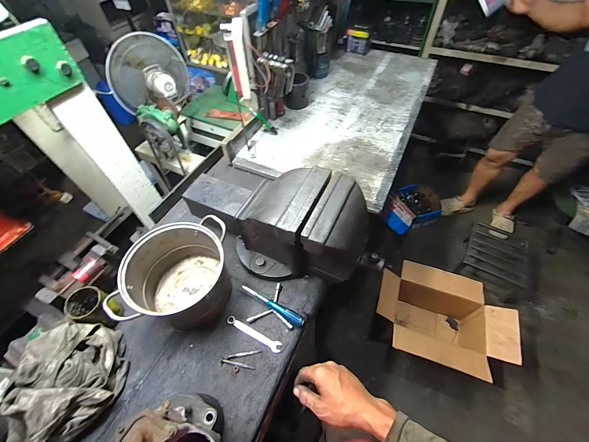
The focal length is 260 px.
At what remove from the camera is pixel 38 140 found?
0.852 meters

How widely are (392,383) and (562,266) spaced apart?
152.0 cm

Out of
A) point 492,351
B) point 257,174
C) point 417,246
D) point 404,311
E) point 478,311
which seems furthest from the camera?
point 417,246

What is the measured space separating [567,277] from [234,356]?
2.275m

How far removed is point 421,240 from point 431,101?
44.30 inches

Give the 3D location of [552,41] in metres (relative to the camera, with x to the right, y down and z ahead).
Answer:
(1.634, -1.139, 1.676)

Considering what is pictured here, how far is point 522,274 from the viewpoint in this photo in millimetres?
1531

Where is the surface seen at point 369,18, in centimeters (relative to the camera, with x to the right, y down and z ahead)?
(62.6, -169.7, 221.1)

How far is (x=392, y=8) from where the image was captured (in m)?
2.059

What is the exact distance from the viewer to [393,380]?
1338 millimetres

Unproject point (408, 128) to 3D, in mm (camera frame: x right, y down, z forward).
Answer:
(482, -394, 1119)

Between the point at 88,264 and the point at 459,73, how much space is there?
256.5cm

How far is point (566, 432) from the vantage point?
1.257 metres

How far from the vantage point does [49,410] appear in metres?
0.494

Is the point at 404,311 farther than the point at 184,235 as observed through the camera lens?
Yes

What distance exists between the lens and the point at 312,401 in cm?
42.1

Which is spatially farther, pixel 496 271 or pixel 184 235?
pixel 496 271

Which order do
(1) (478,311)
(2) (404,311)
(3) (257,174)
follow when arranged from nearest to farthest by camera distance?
(3) (257,174), (1) (478,311), (2) (404,311)

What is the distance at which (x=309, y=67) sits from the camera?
130.9 cm

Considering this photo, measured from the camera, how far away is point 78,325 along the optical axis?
0.589 metres

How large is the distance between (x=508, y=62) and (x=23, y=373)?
105.27 inches

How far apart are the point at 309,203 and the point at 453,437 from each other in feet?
4.872

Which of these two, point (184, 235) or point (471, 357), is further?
point (471, 357)
